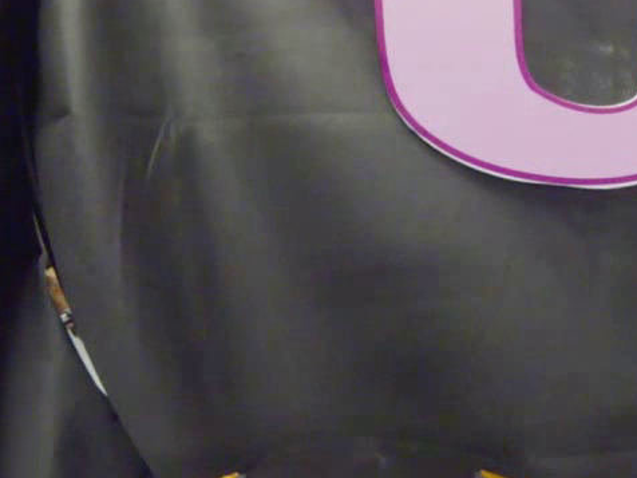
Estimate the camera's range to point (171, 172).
It's roughly 284 mm from the lens.

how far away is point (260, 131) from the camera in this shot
Roughly 289 mm from the viewpoint.

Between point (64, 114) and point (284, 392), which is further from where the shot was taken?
Point (284, 392) lies farther out.

